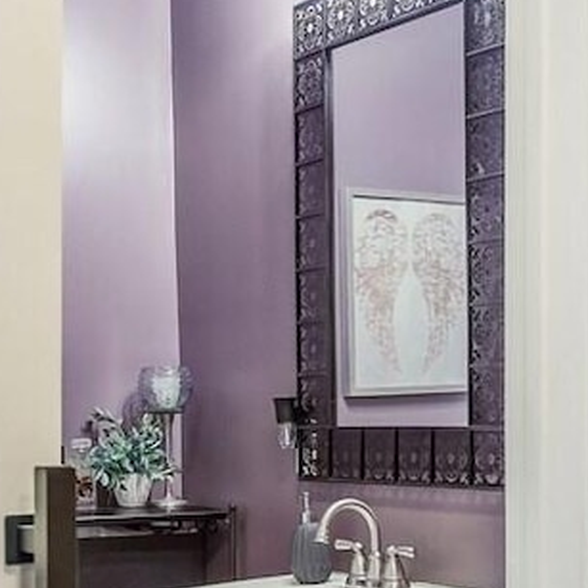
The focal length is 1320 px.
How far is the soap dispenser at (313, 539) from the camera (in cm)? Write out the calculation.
Opposite edges: (308, 493), (308, 585)
Physical size ≈ 19.0 cm
Apparent size = 585 - 493 = 92 px
Distance = focal length · physical size / apparent size = 1320 · 19.0 / 92 = 272.6 cm
